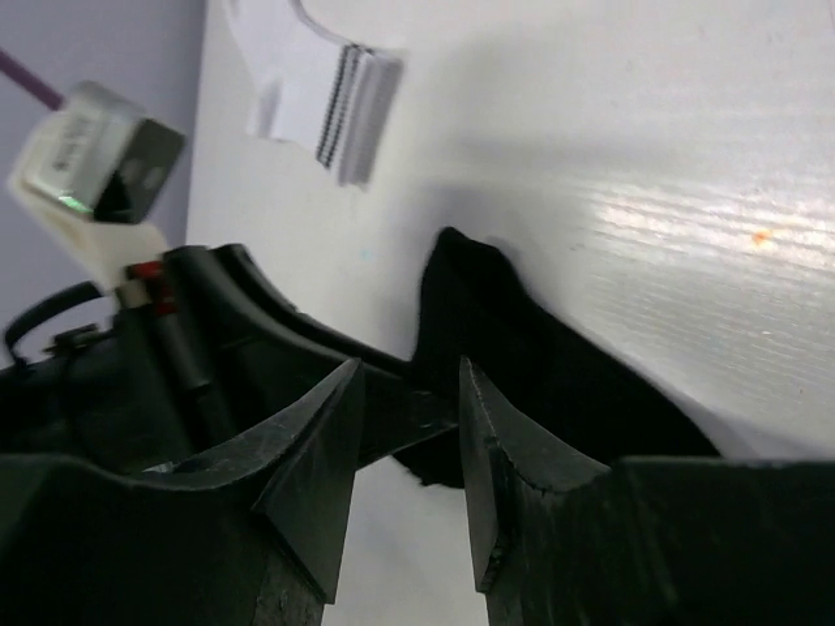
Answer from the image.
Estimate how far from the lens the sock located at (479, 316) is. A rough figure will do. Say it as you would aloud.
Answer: eight inches
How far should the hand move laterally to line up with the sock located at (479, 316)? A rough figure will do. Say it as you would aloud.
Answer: right one inch
